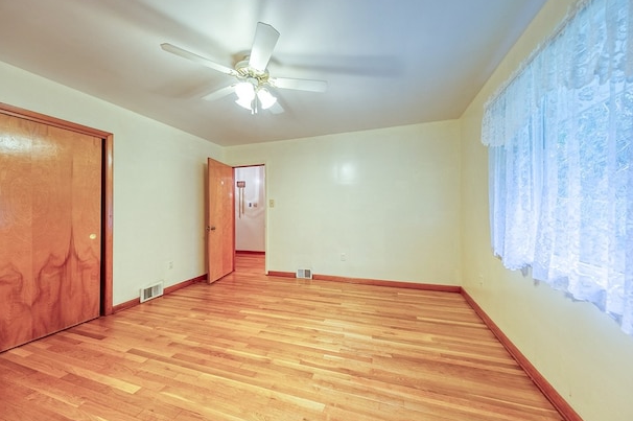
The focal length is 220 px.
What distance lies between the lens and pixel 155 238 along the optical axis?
2.93 m

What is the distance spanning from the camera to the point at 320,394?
1.40 metres

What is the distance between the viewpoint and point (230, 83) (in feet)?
6.61

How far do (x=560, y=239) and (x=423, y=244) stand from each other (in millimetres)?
2144

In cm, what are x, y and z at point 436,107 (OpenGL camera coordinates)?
(140, 122, -261)

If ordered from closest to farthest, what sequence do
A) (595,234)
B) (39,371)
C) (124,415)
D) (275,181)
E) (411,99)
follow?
(595,234) → (124,415) → (39,371) → (411,99) → (275,181)

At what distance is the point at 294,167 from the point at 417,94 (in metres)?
2.08

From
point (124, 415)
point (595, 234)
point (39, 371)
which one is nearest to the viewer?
point (595, 234)

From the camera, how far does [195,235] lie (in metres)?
3.58

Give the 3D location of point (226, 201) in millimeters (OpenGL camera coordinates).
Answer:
(-1589, 171, -3920)

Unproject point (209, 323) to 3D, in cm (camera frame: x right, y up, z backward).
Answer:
(-108, -113, -226)

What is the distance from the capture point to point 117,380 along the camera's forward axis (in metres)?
1.50

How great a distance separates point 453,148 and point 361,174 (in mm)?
1268

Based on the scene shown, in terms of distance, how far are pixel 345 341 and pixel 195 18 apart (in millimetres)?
2576

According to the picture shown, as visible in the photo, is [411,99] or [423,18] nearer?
[423,18]

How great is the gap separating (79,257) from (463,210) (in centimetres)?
437

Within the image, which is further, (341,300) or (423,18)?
(341,300)

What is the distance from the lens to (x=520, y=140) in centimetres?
148

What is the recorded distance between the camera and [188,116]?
277 centimetres

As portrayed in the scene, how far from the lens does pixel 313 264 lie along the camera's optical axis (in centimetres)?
370

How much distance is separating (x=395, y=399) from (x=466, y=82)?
2.60 meters

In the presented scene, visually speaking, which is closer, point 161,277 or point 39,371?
point 39,371

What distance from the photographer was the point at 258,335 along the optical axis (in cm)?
204
